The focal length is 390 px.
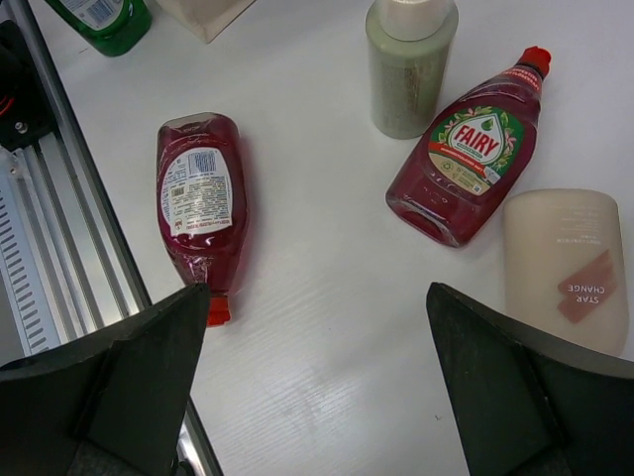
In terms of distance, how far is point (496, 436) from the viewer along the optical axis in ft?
0.306

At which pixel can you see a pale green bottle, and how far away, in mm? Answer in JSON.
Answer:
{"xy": [406, 69], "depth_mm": 298}

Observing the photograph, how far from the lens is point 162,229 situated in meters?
0.365

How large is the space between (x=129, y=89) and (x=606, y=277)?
1.720 ft

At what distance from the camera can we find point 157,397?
0.104m

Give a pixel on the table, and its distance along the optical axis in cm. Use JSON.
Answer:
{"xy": [317, 249], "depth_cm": 37.7}

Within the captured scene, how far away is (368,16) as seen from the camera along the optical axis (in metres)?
0.291

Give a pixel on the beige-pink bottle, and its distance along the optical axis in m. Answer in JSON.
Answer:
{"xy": [565, 268], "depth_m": 0.282}

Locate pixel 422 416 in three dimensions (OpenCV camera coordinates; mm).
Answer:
(85, 147, 324)

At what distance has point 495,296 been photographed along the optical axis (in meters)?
0.341

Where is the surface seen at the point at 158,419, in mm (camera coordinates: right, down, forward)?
(-44, 48, 105)

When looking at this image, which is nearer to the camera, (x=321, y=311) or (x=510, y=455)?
(x=510, y=455)

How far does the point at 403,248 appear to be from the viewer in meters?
0.365

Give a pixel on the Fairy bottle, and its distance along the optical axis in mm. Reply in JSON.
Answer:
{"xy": [466, 169], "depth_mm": 326}

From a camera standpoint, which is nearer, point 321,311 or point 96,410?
point 96,410

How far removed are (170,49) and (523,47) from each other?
0.407 meters

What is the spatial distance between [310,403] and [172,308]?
0.258 metres

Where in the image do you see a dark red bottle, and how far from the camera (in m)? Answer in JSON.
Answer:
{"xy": [197, 198], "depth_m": 0.359}

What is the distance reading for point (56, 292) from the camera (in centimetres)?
40.8

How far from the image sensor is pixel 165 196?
1.210 ft

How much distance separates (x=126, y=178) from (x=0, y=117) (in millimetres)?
196

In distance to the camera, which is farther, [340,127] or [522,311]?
[340,127]
